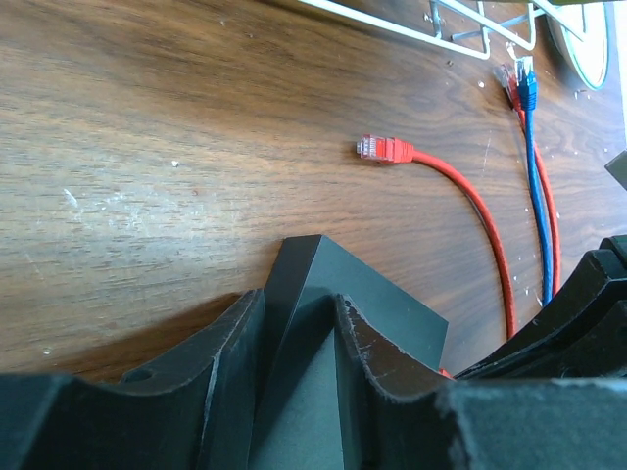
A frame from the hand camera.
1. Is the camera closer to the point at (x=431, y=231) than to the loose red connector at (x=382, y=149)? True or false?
False.
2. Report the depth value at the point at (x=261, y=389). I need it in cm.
Approx. 12.8 cm.
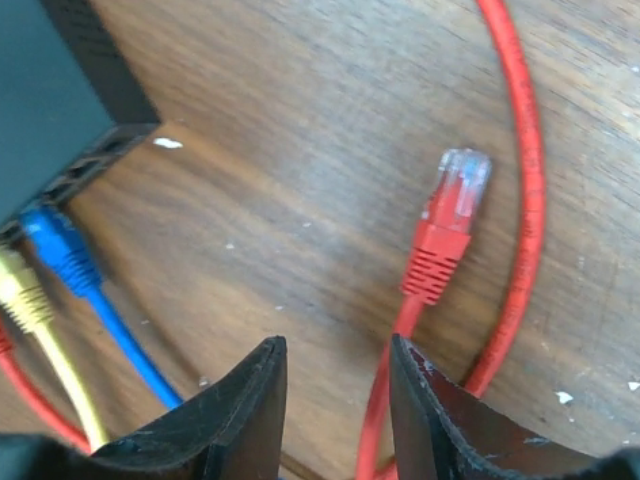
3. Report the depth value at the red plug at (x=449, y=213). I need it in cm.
Approx. 14.8 cm.
